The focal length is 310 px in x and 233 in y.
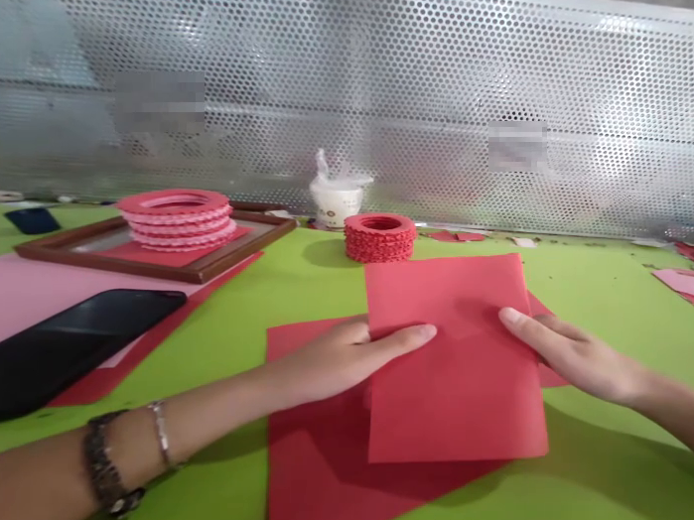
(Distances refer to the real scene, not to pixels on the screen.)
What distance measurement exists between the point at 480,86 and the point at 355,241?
420 mm

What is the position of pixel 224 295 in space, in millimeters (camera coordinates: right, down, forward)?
(-131, 53, 419)

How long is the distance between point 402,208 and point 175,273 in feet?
1.493

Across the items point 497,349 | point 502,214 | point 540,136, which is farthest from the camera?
point 502,214

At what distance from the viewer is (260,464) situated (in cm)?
20.7

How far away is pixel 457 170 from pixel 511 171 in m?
0.115

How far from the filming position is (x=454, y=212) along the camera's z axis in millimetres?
691

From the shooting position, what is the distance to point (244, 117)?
0.674 meters

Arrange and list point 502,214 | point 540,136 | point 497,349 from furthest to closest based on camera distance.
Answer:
1. point 502,214
2. point 540,136
3. point 497,349

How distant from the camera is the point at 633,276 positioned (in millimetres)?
408

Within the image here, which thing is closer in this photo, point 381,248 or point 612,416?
point 612,416

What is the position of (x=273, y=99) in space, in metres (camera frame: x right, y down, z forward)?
(-0.120, -0.381, 0.615)

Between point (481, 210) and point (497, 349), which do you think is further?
point (481, 210)

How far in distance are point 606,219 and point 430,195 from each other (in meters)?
0.425

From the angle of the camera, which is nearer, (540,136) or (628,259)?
(628,259)

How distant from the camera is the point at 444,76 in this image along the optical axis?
503 mm

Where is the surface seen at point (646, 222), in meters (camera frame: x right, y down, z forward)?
(0.700, -0.117, 0.580)

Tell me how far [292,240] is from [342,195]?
0.143 meters

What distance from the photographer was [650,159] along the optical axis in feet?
1.643

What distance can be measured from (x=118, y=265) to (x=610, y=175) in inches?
33.54

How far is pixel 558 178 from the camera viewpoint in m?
0.572

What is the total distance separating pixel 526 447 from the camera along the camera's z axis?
0.154m

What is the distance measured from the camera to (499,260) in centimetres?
19.5
